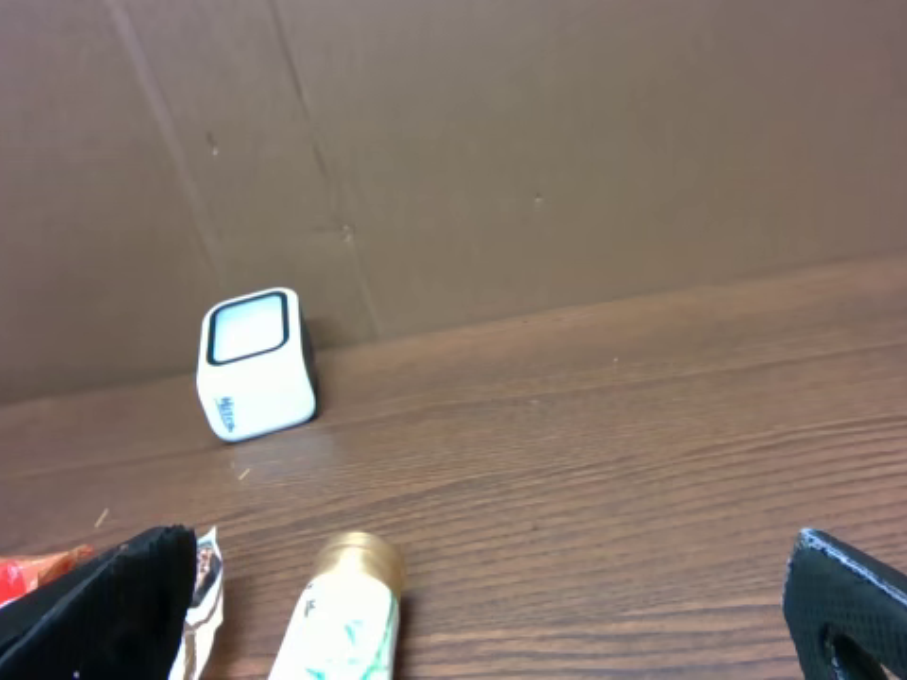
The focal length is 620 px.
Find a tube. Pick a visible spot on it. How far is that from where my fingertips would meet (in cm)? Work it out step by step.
Where the fingertips would meet: at (484, 562), depth ≈ 9.5 cm
Tube: at (337, 643), depth ≈ 26.2 cm
Forward = object depth - fingertip depth = 26.2 - 9.5 = 16.7 cm
Right of the fingertips ≈ -6.4 cm
Down from the fingertips ≈ 9.7 cm
Straight-line distance = sqrt(forward^2 + right^2 + down^2) = sqrt(16.7^2 + (-6.4)^2 + 9.7^2) = 20.3 cm
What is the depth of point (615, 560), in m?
0.330
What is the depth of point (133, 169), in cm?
60.4
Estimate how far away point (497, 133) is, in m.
0.576
